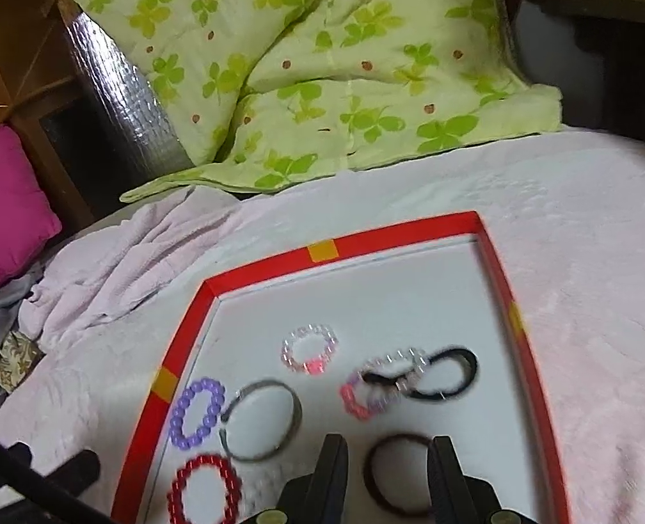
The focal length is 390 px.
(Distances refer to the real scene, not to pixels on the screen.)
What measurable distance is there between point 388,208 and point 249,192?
0.962 ft

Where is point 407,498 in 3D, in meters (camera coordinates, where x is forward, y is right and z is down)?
(0.168, 0.040, 0.118)

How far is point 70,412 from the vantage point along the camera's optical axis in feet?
1.194

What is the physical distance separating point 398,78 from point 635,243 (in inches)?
20.49

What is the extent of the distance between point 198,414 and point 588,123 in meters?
1.028

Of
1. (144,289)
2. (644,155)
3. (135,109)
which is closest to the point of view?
(644,155)

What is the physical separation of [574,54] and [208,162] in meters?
0.885

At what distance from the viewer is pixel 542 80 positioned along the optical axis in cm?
75.3

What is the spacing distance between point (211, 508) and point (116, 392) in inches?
8.29

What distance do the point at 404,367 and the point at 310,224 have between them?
26.6 centimetres

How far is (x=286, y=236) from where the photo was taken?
47.1cm

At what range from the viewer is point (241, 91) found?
2.545 ft

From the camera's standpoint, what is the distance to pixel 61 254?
2.236 feet

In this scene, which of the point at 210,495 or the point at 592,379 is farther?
the point at 210,495

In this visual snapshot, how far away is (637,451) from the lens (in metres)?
0.141

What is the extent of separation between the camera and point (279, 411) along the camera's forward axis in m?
0.246

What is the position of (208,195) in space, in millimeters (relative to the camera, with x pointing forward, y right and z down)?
(632, -189, -115)

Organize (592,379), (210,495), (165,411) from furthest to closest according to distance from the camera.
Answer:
(165,411) > (210,495) > (592,379)

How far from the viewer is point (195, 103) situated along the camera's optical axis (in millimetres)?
784

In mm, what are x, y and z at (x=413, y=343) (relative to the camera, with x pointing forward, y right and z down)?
(252, 60, 54)

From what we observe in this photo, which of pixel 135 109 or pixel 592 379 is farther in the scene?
pixel 135 109

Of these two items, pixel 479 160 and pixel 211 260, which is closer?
pixel 479 160

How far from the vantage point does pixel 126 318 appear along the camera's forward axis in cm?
50.7
